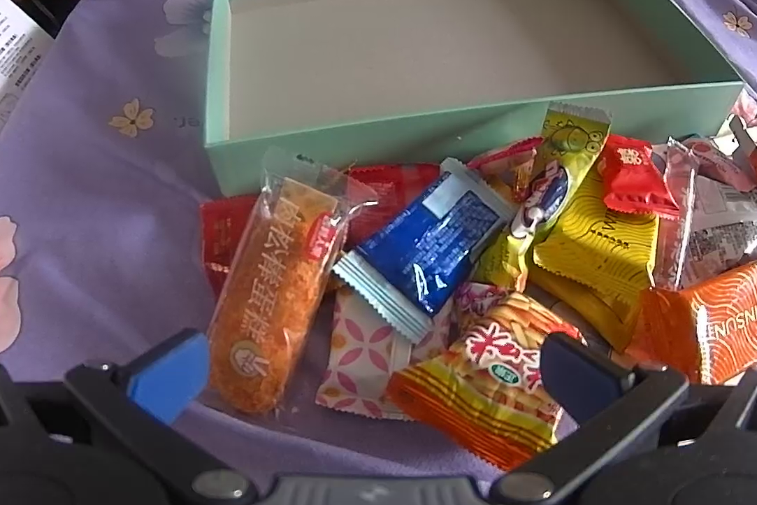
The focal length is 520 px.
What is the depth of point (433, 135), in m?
0.300
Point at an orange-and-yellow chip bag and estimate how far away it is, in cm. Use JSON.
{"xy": [479, 389], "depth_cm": 19.9}
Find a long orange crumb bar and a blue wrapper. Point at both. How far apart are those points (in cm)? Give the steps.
Long orange crumb bar: at (262, 299), depth: about 23.5 cm
Blue wrapper: at (423, 250), depth: about 25.7 cm
Gap across the image: about 7.9 cm
Depth gap = 25.7 - 23.5 = 2.2 cm
Straight-line distance = sqrt(gap across the image^2 + depth gap^2) = sqrt(7.9^2 + 2.2^2) = 8.2 cm
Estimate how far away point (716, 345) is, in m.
0.223
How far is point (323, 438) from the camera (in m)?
0.232
